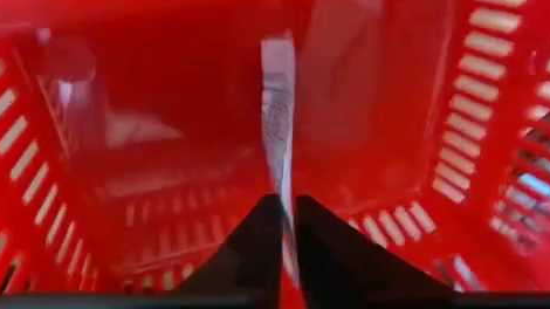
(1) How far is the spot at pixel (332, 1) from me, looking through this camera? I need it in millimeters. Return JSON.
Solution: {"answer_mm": 109}
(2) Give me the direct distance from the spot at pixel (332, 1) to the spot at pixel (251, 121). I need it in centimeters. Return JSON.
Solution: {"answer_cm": 4.3}
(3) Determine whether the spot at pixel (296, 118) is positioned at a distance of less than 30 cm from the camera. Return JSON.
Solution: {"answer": true}
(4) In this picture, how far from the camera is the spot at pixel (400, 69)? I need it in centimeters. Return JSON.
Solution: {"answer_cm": 13.0}
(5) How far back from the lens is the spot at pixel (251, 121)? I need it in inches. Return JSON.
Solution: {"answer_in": 4.8}
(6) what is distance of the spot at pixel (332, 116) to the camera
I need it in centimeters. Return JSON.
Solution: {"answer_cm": 13.1}
